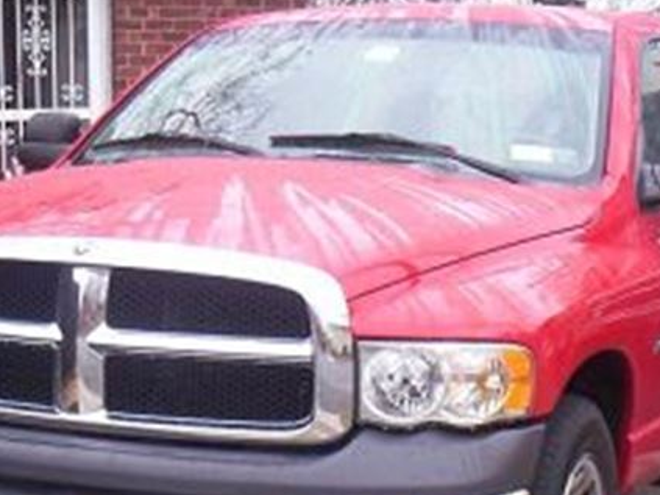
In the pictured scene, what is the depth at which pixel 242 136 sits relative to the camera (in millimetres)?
5632

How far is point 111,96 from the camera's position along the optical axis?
527 inches

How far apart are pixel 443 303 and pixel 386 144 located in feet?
3.74

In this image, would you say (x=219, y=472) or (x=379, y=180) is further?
(x=379, y=180)

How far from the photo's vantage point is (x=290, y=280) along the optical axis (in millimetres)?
4324

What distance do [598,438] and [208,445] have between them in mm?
1246

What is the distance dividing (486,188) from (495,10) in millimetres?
1275

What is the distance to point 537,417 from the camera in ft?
14.9

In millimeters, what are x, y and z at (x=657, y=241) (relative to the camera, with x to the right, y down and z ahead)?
(1004, -15, 5661)

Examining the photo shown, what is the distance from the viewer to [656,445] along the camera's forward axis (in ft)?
19.1

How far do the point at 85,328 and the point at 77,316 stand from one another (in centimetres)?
4

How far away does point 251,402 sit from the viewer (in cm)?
436

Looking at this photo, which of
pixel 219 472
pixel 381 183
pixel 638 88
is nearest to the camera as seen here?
pixel 219 472

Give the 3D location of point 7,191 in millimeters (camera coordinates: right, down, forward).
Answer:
(-957, -169, 5288)

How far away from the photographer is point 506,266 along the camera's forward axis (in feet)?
15.5

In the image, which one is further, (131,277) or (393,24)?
(393,24)

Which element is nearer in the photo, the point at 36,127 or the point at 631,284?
the point at 631,284

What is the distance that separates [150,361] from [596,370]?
4.88 feet

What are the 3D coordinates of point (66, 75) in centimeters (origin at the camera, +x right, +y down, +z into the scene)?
(-198, -129, 1346)

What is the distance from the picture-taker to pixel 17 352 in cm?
457

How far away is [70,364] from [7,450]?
0.27 meters

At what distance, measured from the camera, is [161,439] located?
4388mm

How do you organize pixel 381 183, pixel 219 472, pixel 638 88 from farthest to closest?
pixel 638 88 → pixel 381 183 → pixel 219 472
